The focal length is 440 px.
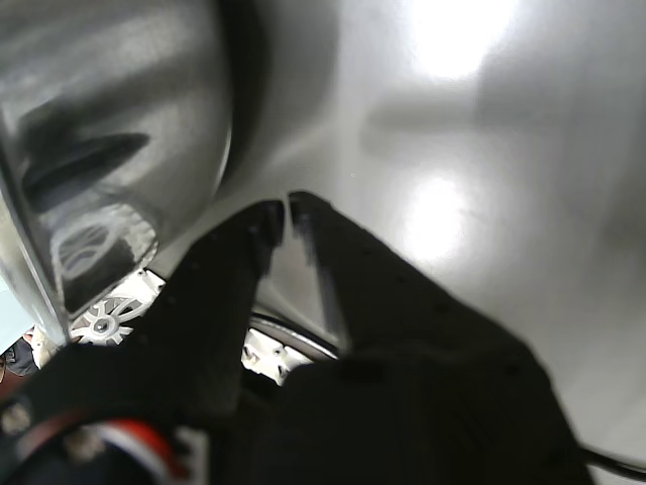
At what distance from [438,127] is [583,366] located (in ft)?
0.338

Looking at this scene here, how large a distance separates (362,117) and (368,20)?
0.108 ft

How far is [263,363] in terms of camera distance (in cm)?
25.0

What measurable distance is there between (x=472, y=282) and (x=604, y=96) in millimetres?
81

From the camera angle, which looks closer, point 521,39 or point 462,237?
point 521,39

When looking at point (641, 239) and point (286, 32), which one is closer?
point (641, 239)

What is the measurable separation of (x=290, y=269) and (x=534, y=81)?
13.7 centimetres

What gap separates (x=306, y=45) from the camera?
13.0 centimetres

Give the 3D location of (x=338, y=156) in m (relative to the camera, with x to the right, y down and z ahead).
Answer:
(0.009, -0.031, 0.149)

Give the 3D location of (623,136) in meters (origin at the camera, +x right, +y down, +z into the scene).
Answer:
(0.081, -0.028, 0.085)

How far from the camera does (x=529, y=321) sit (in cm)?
13.7

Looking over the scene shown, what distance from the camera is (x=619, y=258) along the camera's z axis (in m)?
0.103

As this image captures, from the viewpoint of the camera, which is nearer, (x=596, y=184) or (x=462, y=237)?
(x=596, y=184)

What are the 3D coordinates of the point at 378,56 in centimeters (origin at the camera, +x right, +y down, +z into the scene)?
(1.9, -5.6, 11.8)

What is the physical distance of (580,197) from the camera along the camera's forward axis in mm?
103

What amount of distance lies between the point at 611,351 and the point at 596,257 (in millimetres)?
41

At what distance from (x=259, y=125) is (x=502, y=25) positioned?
10.0cm

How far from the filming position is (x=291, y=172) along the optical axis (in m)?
0.167

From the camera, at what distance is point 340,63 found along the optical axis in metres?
0.127

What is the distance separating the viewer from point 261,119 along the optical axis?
0.160 m

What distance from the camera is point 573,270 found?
4.56 inches
